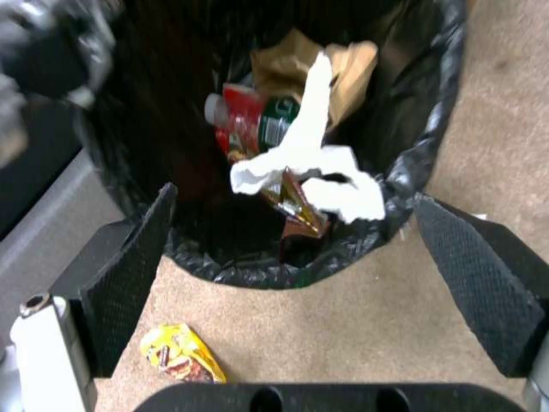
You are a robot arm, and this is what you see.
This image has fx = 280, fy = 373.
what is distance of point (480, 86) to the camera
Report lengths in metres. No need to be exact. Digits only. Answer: 0.49
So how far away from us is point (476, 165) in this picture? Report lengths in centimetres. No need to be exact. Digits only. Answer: 43
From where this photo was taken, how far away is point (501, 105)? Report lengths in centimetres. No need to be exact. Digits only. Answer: 46
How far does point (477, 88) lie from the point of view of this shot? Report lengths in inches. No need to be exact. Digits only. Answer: 19
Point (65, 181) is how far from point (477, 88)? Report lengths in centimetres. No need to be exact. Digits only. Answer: 74
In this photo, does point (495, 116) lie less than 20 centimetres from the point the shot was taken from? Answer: No
